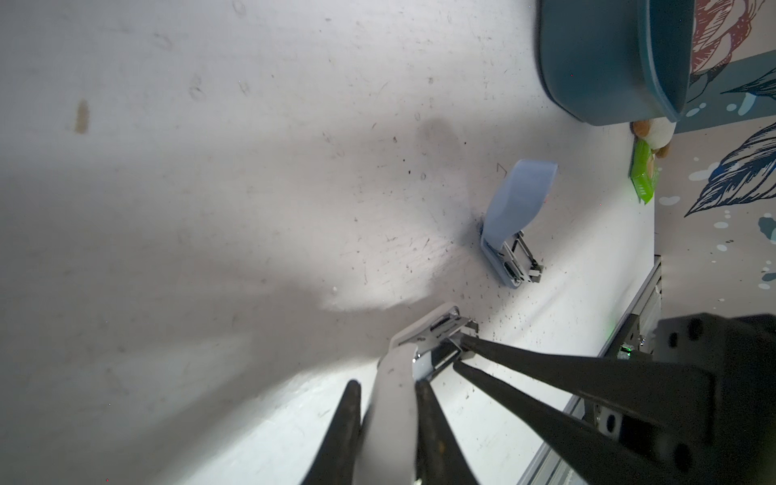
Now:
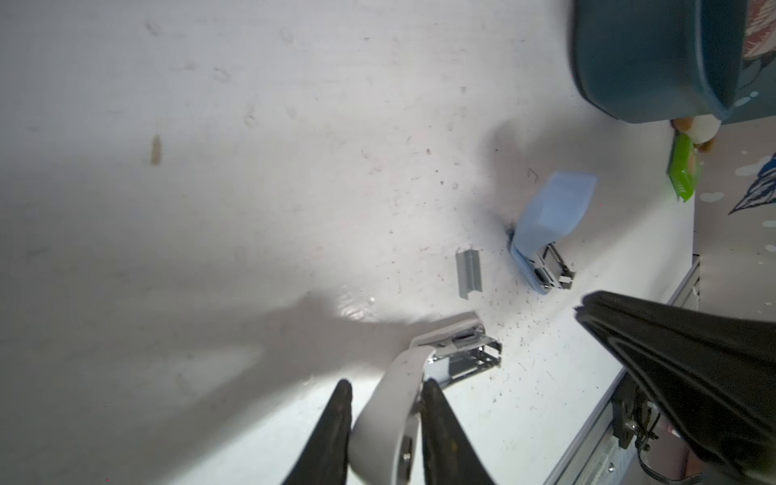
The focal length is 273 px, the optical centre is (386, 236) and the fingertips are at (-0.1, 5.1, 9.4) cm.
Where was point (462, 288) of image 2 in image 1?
[432, 280]
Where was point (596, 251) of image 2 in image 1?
[564, 248]
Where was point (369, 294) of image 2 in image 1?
[332, 284]
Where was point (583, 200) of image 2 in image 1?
[546, 188]
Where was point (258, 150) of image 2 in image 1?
[206, 125]
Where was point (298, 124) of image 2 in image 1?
[252, 100]
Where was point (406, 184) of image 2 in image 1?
[372, 172]
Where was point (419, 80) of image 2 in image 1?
[384, 66]
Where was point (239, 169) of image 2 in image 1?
[183, 145]
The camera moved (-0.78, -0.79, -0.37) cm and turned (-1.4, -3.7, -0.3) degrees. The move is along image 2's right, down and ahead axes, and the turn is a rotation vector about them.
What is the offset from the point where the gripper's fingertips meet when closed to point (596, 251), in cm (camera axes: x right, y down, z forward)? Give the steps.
Same point in image 1: (564, 248)
Lens distortion: small
With the camera's turn undone = (564, 248) rotated by (1.4, 3.7, 0.3) degrees = (590, 243)
Disparity in y = 243 - 251 = -8 px, too small to triangulate
Estimated depth ≈ 25.5 cm
Right of the camera = (x - centre x) · depth / focal length = (596 - 386) · 25.5 / 273 = 19.6 cm
Down from the camera = (y - centre y) · depth / focal length = (251 - 236) · 25.5 / 273 = 1.4 cm
Offset = (right, down, depth) - fingertips = (19.6, 1.4, 25.5) - (-0.1, 5.1, 9.4) = (19.7, -3.7, 16.1) cm
Is that point where the fingertips would close? no
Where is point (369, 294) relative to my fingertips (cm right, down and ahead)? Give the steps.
Same point in image 1: (332, 284)
Lens distortion: small
With the camera's turn undone = (332, 284) rotated by (1.4, 3.7, 0.3) degrees = (350, 276)
Disparity in x = 350 - 369 = -19 px
Pixels from centre = 350 - 386 = -36 px
Depth = (focal length · move right - pixels from centre · move ahead) / disparity = (273 · (-0.78) - (-36) · (-0.37)) / (-19) = (-212.94 - 13.32) / (-19) = -226.26 / (-19) = 11.9 cm
Right of the camera = (x - centre x) · depth / focal length = (369 - 386) · 11.9 / 273 = -0.7 cm
Down from the camera = (y - centre y) · depth / focal length = (294 - 236) · 11.9 / 273 = 2.5 cm
Offset = (right, down, depth) - fingertips = (-0.7, 2.5, 11.9) - (-0.1, 5.1, 9.4) = (-0.6, -2.6, 2.5) cm
Is that point where the fingertips would close? no
